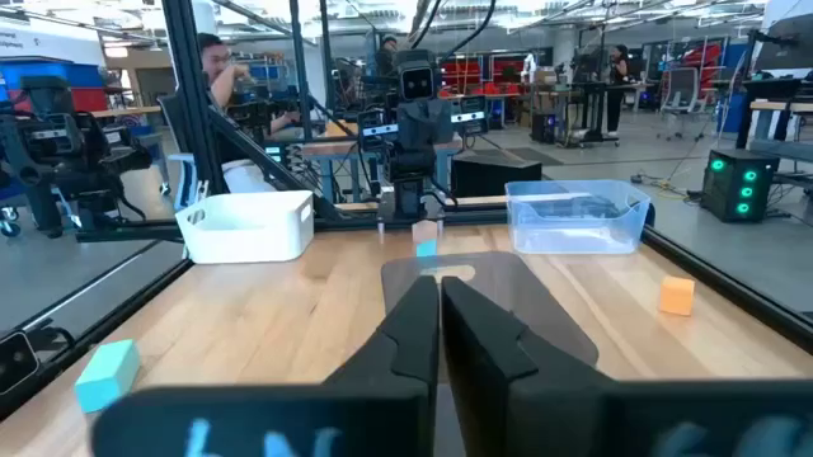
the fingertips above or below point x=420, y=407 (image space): above
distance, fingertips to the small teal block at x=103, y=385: 38.8 cm
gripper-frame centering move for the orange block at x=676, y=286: right: 28.8 cm; down: 16.5 cm
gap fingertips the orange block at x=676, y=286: 44.9 cm
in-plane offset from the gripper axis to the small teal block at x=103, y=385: left: 27.6 cm; down: 19.9 cm
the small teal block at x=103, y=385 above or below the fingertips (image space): below
